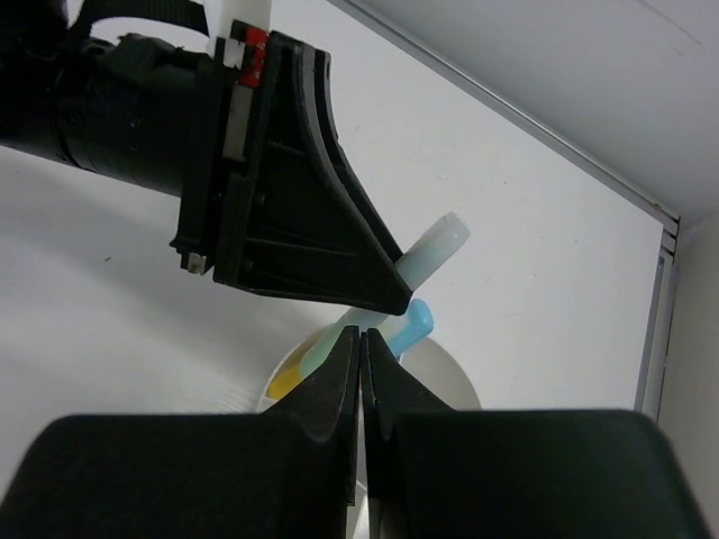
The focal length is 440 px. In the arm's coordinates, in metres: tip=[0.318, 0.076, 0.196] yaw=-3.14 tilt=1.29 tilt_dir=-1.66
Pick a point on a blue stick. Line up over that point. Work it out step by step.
Blue stick: at (411, 325)
Going straight down, the gripper lands at: (281, 413)
Error right in the picture ~ 0.058 m
Error up in the picture ~ 0.038 m
Picture right, in the arm's axes = (cos(yaw), sin(yaw)) = (cos(-3.14), sin(-3.14)) = (-1.000, -0.002)
Picture up, in the arm's axes = (-sin(yaw), cos(yaw)) = (0.002, -1.000)
Move = error right * picture right + error up * picture up = 0.058 * (-1.000, -0.002) + 0.038 * (0.002, -1.000) = (-0.058, -0.038) m
Target = tip + move = (0.318, 0.076) + (-0.058, -0.038) = (0.260, 0.038) m
Distance to move = sqrt((-0.058)**2 + (-0.038)**2) = 0.069 m
Already lined up (within 0.02 m)? 0.069 >= 0.02, so no
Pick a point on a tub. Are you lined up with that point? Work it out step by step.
Tub: at (449, 380)
Going straight down, the gripper lands at: (281, 413)
Error right in the picture ~ 0.101 m
Error up in the picture ~ 0.016 m
Picture right, in the arm's axes = (cos(yaw), sin(yaw)) = (cos(-3.14), sin(-3.14)) = (-1.000, -0.002)
Picture up, in the arm's axes = (-sin(yaw), cos(yaw)) = (0.002, -1.000)
Move = error right * picture right + error up * picture up = 0.101 * (-1.000, -0.002) + 0.016 * (0.002, -1.000) = (-0.101, -0.016) m
Target = tip + move = (0.318, 0.076) + (-0.101, -0.016) = (0.217, 0.060) m
Distance to move = sqrt((-0.101)**2 + (-0.016)**2) = 0.102 m
Lined up (within 0.02 m)? 0.102 >= 0.02, so no
